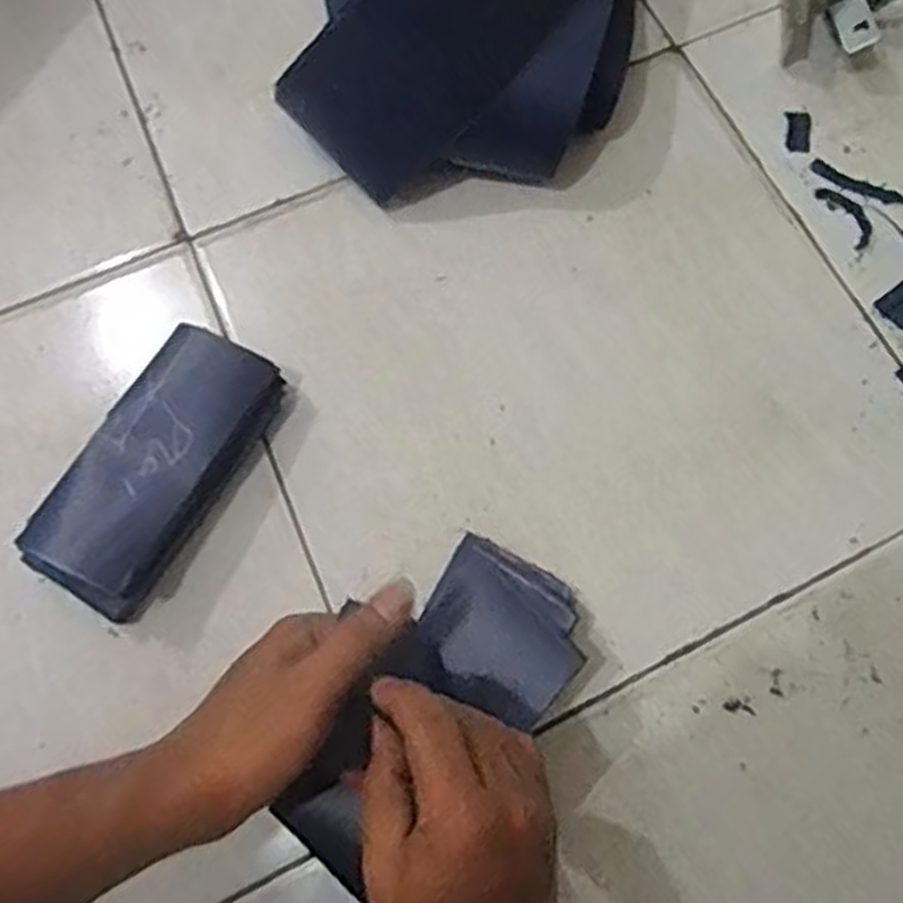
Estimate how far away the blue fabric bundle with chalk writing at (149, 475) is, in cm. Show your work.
Opposite edges: (244, 346), (64, 591)
Real size ≈ 18.6 cm
Apparent size = √((244 − 64)² + (591 − 346)²) = 304 px
Focal length ≈ 850 px
Depth = focal length × real size ÷ apparent size = 850 × 18.6 ÷ 304 = 52.0 cm
